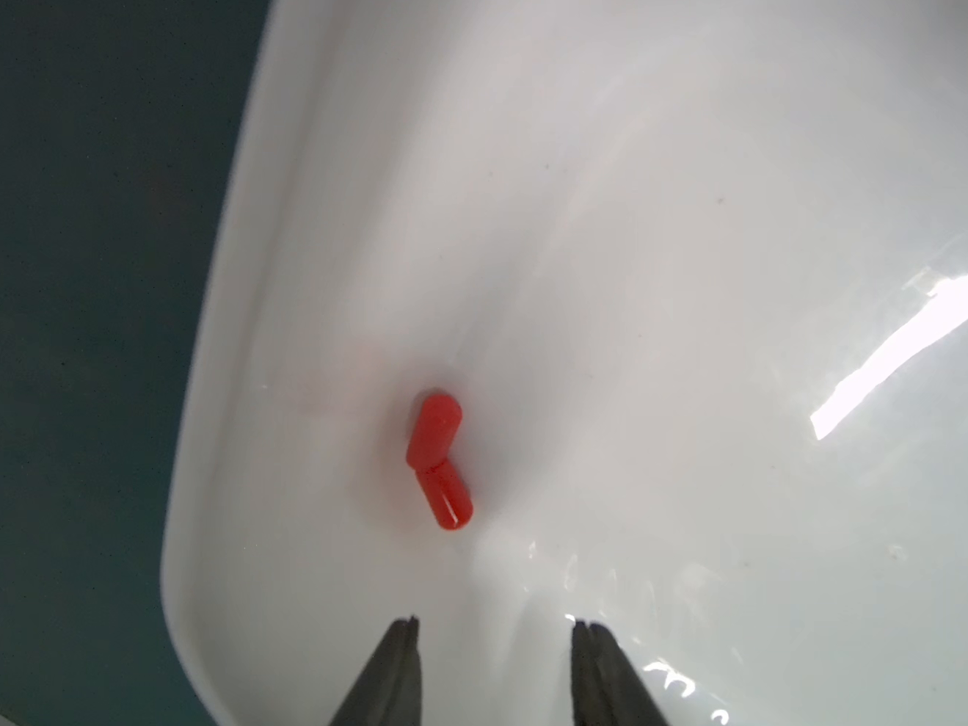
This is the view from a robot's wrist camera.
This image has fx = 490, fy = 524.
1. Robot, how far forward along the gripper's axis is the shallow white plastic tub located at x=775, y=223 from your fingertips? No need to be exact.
2 cm
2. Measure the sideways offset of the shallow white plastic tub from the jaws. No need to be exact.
Right by 5 cm
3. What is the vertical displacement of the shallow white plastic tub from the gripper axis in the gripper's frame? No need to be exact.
Up by 7 cm
